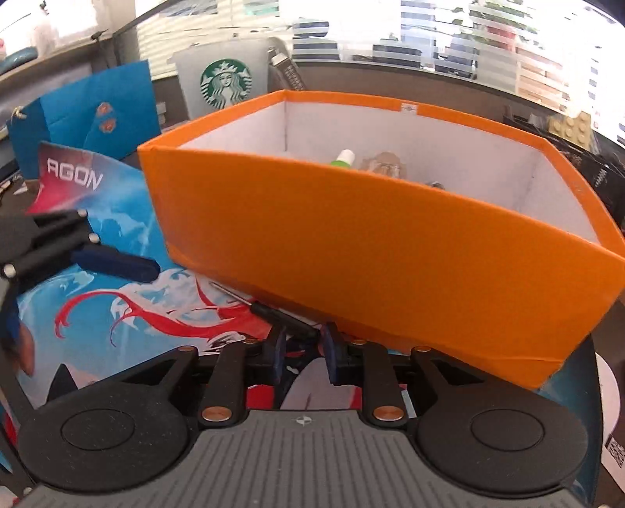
[request] Can you measure the box @ 390,250 to the spot at pixel 385,164? Use a full sentence.
[reply] Measured point to point, the box @ 390,250 and the spot at pixel 385,164 are 13.8cm apart.
[request] What depth does the camera see the blue folder @ 90,121 at? Use a full sentence.
[reply] The depth of the blue folder @ 90,121 is 37.6cm.
[request] Measure how much further back the AGON card @ 74,178 is relative to the green-and-white bottle @ 344,157. Use a full sentence.
[reply] The depth of the AGON card @ 74,178 minus the depth of the green-and-white bottle @ 344,157 comes out to 8.5cm.
[request] i need the depth for the box @ 390,250
Use a full sentence.
[reply] The range from the camera to the box @ 390,250 is 11.6cm.
[request] For this image, determine the depth of the spot at pixel 385,164. Use a full sentence.
[reply] Seen from the camera, the spot at pixel 385,164 lies at a depth of 22.7cm.
[request] Using depth, how far is the small black screwdriver @ 270,312 from the AGON card @ 74,178? Use a full sentence.
[reply] Going straight from the small black screwdriver @ 270,312 to the AGON card @ 74,178 covers 42.9cm.
[request] In this picture, how far from the camera is the small black screwdriver @ 270,312? Use a full sentence.
[reply] The small black screwdriver @ 270,312 appears at a camera distance of 18.0cm.
